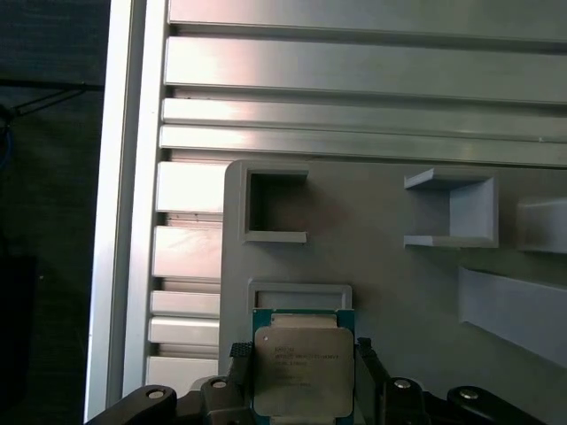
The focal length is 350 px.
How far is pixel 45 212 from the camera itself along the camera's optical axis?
3.547ft

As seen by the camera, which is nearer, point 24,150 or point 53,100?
point 53,100

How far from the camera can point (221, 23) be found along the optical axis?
0.221 meters

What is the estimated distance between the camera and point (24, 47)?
1.117 m

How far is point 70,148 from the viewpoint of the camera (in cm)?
109.3

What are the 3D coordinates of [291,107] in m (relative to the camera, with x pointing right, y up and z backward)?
(0.006, 0.068, -0.220)

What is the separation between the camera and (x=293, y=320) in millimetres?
152

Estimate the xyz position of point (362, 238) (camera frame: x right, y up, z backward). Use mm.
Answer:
(48, -13, -209)

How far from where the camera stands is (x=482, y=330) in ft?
0.680

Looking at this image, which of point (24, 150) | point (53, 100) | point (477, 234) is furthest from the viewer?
point (24, 150)

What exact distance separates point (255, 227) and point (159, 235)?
68mm

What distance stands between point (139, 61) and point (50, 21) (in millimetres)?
1234

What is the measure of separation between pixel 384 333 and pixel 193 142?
164 millimetres

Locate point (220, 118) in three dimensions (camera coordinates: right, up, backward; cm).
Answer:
(-3.9, 6.1, -22.0)

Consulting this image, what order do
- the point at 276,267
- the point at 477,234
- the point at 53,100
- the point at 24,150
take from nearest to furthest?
the point at 477,234 < the point at 276,267 < the point at 53,100 < the point at 24,150

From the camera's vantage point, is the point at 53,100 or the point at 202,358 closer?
the point at 202,358

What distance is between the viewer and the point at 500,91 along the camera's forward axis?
8.62 inches

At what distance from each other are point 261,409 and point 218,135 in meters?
0.154

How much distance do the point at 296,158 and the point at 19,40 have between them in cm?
134.7

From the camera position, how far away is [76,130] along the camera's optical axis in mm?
1095

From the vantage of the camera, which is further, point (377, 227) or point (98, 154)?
point (98, 154)

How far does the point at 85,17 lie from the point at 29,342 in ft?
3.406

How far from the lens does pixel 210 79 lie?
0.723 feet
